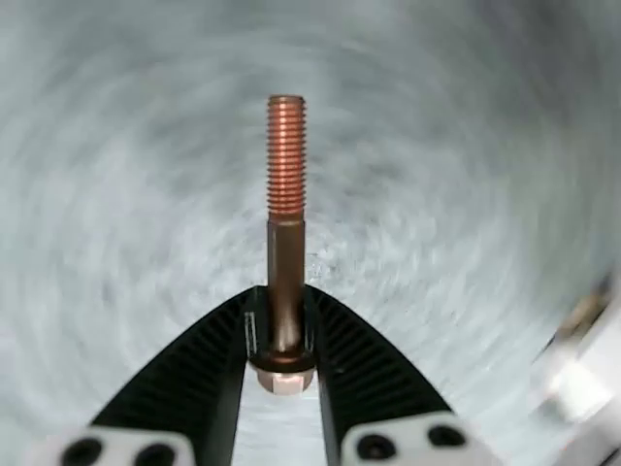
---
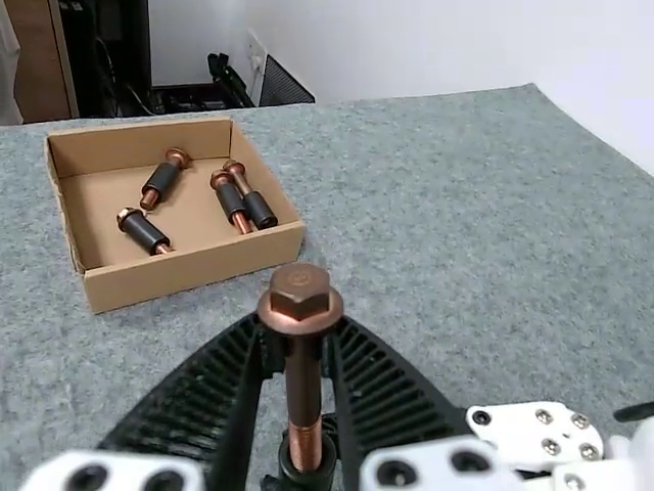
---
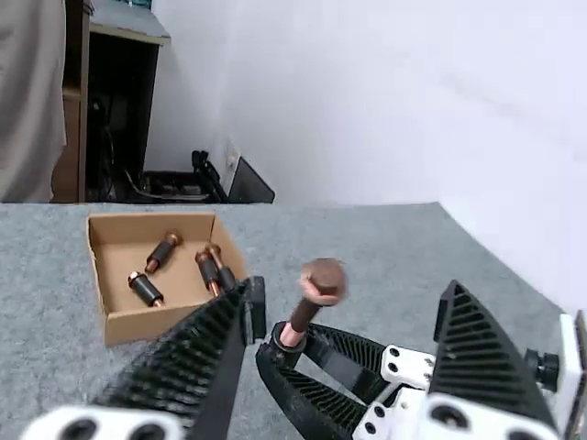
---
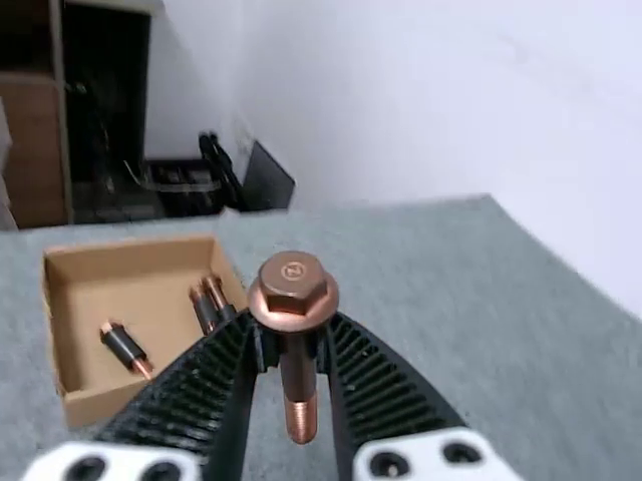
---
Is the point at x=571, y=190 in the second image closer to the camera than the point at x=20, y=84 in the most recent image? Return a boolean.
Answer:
True
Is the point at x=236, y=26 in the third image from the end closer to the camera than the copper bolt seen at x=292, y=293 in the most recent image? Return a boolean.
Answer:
False
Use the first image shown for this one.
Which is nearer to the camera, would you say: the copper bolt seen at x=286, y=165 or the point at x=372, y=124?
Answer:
The copper bolt seen at x=286, y=165.
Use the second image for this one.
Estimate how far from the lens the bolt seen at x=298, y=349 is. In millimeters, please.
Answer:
119 millimetres.
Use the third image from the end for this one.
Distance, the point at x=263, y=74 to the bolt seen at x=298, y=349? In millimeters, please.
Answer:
1433 millimetres.
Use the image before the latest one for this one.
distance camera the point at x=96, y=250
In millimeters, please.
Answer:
489 millimetres.
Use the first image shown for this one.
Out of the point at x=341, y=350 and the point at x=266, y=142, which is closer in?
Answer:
The point at x=341, y=350.
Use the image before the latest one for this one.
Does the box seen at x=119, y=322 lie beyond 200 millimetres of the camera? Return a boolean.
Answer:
True
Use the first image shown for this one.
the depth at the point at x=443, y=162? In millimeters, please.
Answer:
167 millimetres.
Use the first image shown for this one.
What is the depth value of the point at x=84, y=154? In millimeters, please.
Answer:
140 millimetres.
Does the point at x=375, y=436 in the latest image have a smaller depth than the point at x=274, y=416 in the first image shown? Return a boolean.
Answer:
True
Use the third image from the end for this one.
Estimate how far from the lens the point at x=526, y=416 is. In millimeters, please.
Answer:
144 millimetres.
